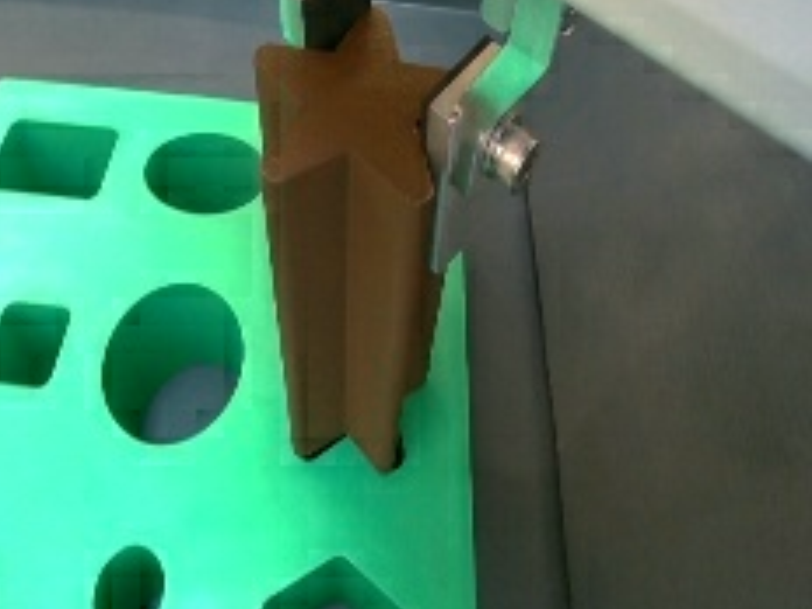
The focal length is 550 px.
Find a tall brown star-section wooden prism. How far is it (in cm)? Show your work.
Pixel: (351, 197)
Endpoints: (271, 241), (428, 241)
Size in the image = 428 - 271 = 157 px
True size: about 3.6 cm
Depth = focal length * true size / size in the image = 550 * 3.6 / 157 = 12.6 cm
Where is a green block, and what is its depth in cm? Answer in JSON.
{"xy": [71, 260], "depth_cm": 22.3}
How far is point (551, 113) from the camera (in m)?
0.32
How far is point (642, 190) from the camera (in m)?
0.26
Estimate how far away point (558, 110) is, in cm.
31.6
